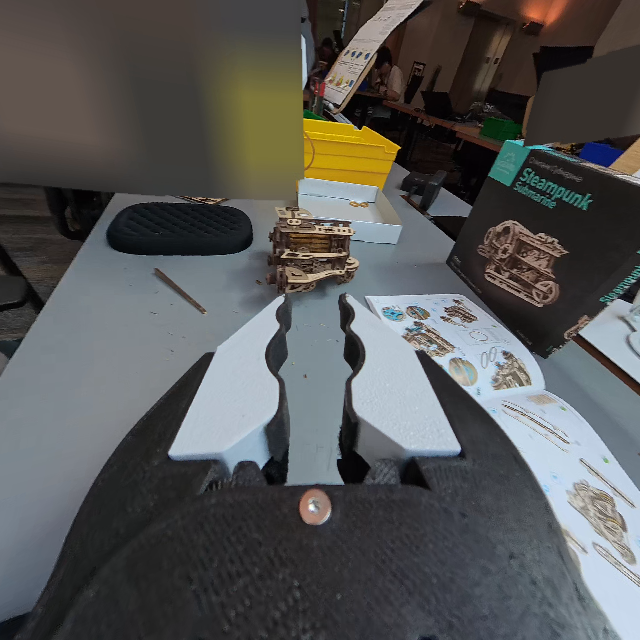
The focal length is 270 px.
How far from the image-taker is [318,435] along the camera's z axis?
0.209 meters

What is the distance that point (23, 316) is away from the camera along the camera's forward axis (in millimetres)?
1117

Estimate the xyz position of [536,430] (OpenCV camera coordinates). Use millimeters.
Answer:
(184, 94, 227)

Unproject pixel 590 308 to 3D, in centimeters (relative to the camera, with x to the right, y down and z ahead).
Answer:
(25.6, -1.1, 25.4)

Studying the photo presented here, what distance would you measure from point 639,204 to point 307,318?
298mm

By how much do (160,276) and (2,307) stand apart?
288 mm

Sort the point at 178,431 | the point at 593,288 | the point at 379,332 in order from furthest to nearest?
the point at 593,288
the point at 379,332
the point at 178,431

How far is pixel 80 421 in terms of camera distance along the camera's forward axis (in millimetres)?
194

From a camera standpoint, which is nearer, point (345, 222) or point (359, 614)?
point (359, 614)

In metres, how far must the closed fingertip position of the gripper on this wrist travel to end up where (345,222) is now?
0.193

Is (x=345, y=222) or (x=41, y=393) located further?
(x=345, y=222)

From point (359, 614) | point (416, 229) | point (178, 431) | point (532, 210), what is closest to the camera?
point (359, 614)

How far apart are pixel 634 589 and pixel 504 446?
0.734 feet

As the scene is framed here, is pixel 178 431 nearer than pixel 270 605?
No

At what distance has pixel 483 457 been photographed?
0.062m

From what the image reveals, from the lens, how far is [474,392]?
24.9 centimetres

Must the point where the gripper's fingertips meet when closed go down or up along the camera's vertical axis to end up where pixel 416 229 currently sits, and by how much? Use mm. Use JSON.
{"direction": "up", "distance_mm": 160}

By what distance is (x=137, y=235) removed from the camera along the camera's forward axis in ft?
1.114

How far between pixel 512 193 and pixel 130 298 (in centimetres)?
44.8

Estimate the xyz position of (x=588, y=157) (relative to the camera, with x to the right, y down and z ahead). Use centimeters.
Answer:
(150.2, -91.2, 150.4)

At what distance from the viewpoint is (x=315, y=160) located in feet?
1.740

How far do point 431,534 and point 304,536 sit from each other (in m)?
0.022

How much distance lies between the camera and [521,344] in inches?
11.34

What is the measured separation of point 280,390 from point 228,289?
26.5cm

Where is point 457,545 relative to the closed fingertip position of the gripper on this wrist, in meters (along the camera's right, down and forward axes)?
(0.025, 0.051, -0.108)

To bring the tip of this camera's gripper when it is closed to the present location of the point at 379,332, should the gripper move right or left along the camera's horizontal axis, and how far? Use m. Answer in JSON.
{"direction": "right", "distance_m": 0.024}

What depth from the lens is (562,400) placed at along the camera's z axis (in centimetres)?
25.4
